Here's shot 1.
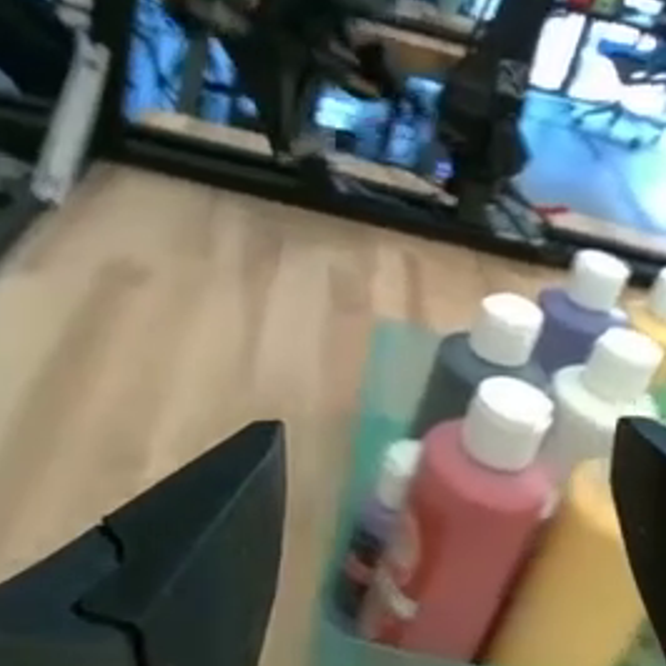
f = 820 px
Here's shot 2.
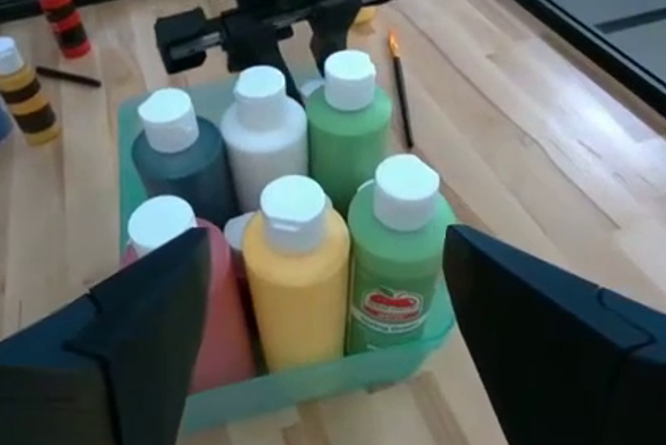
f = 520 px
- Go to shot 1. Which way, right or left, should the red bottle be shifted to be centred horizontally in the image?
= left
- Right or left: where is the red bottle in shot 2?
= left
